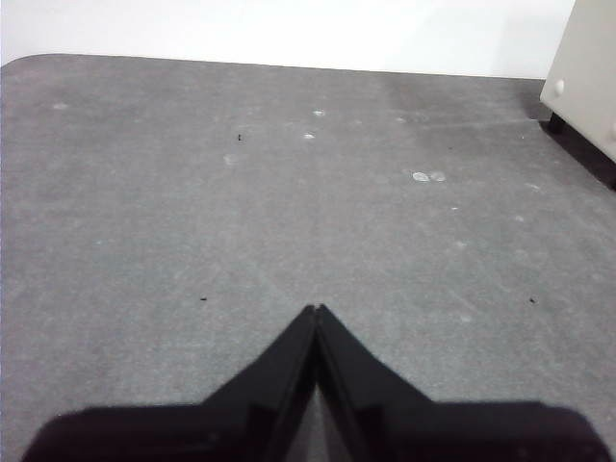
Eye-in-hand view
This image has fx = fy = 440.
Prompt: What's the camera-distance offset of the surface at [12, 51] beyond the surface at [14, 265] (cm)?
Response: Just about 36.9 cm.

Prompt: For this image, determine the depth of the surface at [200, 276]. In cm, please.
Response: 29.3 cm, roughly.

Prompt: Roughly how far is the surface at [14, 265] from the surface at [145, 219] in the actual scene (cm)?
Response: Straight line: 8.9 cm.

